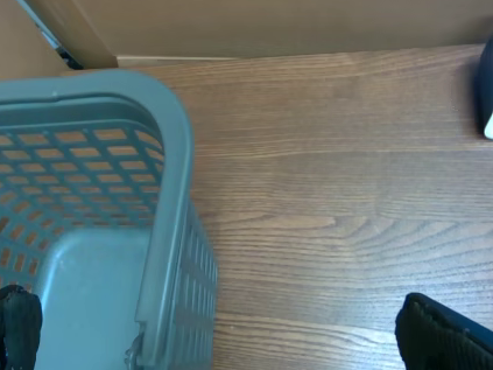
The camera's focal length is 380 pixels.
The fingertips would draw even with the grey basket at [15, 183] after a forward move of 27.6 centimetres.
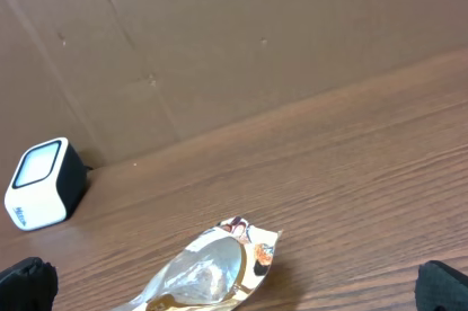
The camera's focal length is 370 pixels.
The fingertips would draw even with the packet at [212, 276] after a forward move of 13.5 centimetres.
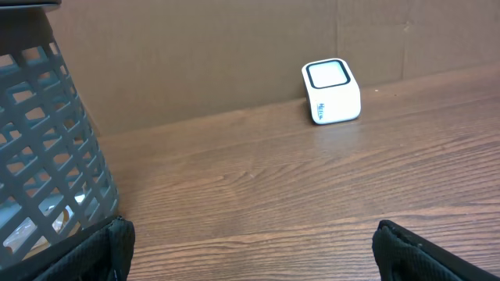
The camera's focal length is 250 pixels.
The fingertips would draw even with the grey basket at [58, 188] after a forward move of 12.3 centimetres.
